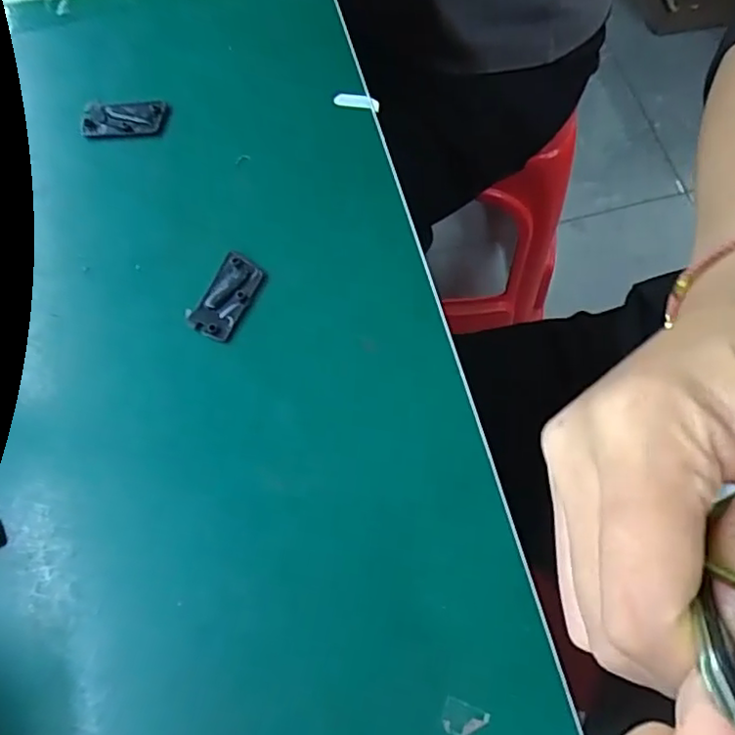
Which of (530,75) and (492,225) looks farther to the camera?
(492,225)

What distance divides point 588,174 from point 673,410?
43.03 inches

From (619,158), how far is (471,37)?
30.03 inches

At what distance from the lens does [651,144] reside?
3.740 ft

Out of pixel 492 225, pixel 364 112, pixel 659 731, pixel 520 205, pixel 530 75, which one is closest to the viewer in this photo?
pixel 659 731

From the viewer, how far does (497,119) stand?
1.730 ft

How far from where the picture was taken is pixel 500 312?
0.908 metres

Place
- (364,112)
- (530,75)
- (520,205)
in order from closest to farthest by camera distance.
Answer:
(364,112), (530,75), (520,205)

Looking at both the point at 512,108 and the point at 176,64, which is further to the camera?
the point at 512,108

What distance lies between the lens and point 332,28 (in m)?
0.281

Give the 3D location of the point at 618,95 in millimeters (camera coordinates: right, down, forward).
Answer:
(473, -513, 1171)

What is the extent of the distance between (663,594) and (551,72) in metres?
0.485

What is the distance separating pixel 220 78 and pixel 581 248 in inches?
36.22

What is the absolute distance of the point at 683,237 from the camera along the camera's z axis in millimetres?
1102

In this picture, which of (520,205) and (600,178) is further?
(600,178)

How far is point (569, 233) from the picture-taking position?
1.094 meters

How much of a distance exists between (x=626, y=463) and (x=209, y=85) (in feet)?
0.782

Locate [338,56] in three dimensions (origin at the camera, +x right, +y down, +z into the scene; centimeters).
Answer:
(-1.3, -13.8, 27.6)

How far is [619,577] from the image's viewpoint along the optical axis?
0.126 m

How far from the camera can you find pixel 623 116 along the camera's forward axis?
114.9 centimetres

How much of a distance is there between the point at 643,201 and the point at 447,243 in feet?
1.206

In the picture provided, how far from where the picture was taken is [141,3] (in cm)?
29.0

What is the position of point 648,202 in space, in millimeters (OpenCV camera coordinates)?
(505, -296, 1116)
